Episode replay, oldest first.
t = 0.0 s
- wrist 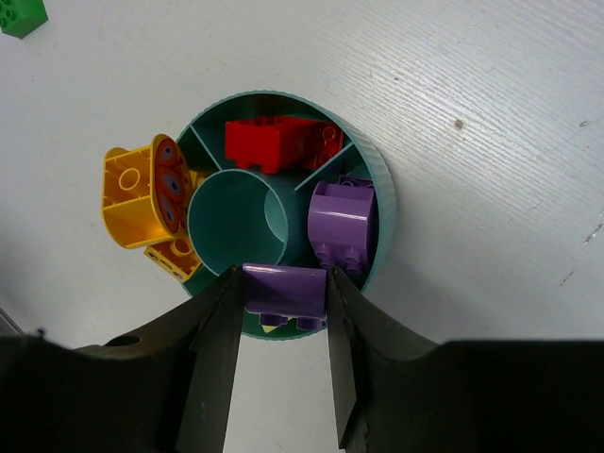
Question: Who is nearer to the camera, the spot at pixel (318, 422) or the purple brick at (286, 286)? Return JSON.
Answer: {"estimate": "purple brick at (286, 286)"}

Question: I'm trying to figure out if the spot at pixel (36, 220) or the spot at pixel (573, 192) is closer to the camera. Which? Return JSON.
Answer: {"estimate": "spot at pixel (573, 192)"}

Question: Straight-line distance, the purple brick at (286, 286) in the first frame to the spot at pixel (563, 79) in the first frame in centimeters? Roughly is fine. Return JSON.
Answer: {"estimate_cm": 23}

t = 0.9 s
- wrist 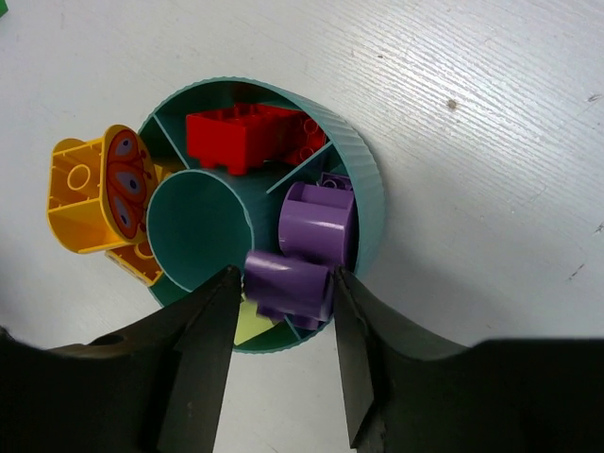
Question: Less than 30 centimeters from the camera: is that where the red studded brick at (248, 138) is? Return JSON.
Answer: {"estimate": true}

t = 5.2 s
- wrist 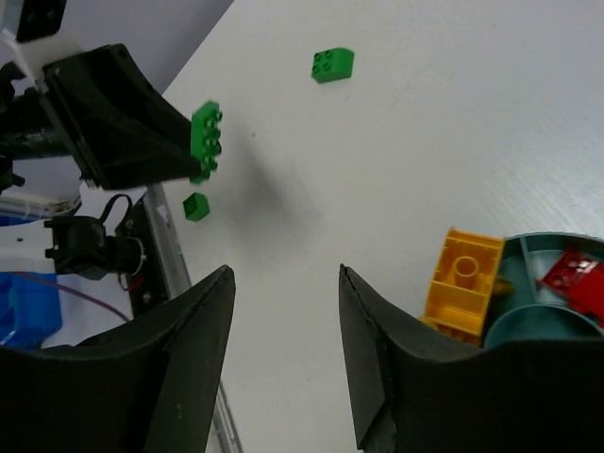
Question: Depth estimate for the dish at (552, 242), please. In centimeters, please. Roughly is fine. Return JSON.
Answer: {"estimate_cm": 24}

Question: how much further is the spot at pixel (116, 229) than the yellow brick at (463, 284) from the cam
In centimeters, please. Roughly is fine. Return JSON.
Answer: {"estimate_cm": 48}

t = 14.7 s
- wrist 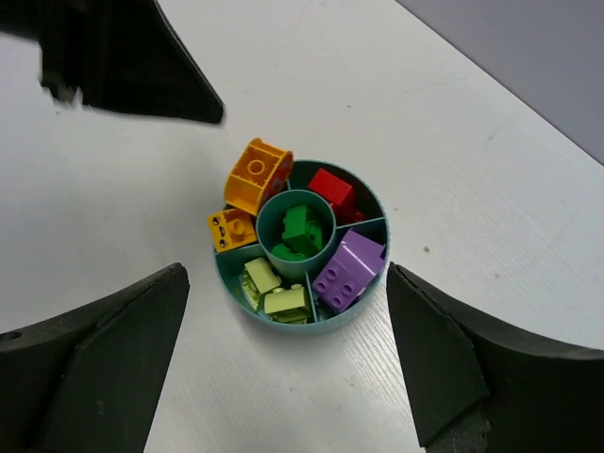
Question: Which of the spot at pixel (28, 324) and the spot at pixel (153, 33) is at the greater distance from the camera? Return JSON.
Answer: {"estimate": "spot at pixel (28, 324)"}

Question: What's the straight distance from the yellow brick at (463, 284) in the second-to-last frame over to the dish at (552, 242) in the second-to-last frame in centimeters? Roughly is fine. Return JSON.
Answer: {"estimate_cm": 8}

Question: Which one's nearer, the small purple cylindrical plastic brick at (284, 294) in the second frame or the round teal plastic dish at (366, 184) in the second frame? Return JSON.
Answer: {"estimate": "small purple cylindrical plastic brick"}

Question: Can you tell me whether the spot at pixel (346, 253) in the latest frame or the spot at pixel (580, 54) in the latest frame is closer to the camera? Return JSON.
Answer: {"estimate": "spot at pixel (346, 253) in the latest frame"}

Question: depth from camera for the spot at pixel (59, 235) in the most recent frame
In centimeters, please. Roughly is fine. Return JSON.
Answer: {"estimate_cm": 45}

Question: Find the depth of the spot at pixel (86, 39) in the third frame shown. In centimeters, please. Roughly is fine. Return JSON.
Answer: {"estimate_cm": 61}

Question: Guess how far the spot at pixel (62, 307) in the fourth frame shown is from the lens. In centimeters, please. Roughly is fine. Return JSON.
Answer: {"estimate_cm": 41}

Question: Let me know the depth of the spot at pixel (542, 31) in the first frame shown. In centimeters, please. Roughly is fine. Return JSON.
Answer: {"estimate_cm": 23}

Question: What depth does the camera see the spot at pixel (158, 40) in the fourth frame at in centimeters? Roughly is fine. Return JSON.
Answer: {"estimate_cm": 21}

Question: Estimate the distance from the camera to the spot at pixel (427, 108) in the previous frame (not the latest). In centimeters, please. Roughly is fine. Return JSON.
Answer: {"estimate_cm": 38}

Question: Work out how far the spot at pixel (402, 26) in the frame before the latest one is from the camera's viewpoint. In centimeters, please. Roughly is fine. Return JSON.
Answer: {"estimate_cm": 42}

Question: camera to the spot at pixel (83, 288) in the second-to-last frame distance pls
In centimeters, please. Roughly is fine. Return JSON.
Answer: {"estimate_cm": 76}

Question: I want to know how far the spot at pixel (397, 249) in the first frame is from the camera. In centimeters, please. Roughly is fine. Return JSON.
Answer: {"estimate_cm": 29}

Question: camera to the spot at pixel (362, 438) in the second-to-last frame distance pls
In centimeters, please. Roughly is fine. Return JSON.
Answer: {"estimate_cm": 10}

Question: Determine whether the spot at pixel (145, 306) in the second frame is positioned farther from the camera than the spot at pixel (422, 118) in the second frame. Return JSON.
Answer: {"estimate": true}

